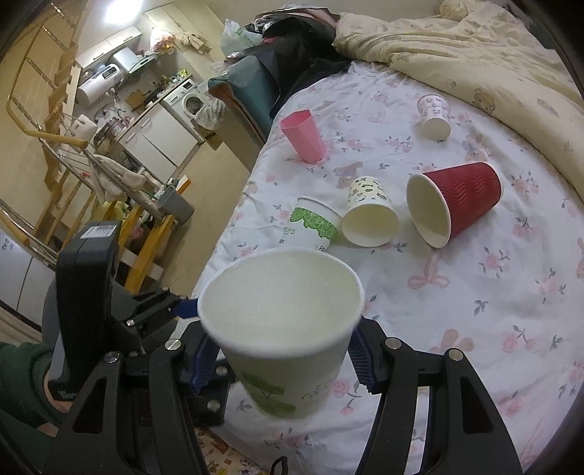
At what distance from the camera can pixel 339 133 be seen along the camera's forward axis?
16.62 inches

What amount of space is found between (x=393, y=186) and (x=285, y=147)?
0.26 metres

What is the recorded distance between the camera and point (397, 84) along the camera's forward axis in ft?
1.42

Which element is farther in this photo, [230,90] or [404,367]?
[230,90]

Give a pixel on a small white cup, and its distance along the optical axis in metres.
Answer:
(434, 113), 0.269 metres

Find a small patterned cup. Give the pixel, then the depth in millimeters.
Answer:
(369,212), 236 millimeters

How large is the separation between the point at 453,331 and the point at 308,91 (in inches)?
27.70

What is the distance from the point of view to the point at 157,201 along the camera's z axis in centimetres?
152.5

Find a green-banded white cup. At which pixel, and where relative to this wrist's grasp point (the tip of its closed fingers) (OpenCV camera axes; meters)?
(316, 223), offset (0.038, -0.059, 0.130)

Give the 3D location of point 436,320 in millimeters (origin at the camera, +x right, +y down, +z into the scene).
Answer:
(163, 82, 188)

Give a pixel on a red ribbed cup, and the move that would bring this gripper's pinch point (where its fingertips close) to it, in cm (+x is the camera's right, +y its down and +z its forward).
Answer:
[456,205], offset (17.4, -7.5, 4.5)

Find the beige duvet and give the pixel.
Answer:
(493,55)

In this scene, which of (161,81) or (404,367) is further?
(161,81)

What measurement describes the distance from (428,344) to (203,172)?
2123 millimetres

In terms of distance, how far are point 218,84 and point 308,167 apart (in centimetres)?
33.2

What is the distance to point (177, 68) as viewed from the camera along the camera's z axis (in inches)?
81.88

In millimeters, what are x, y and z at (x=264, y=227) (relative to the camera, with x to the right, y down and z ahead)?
(-31, -26, 374)

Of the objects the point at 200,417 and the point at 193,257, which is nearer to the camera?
the point at 200,417

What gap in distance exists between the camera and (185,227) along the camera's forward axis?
155.3 cm

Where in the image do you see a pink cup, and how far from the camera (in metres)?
[303,135], 0.368 metres

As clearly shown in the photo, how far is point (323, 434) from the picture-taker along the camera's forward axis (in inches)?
6.51

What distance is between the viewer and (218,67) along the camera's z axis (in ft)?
2.46

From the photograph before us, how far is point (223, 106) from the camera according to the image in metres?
0.73
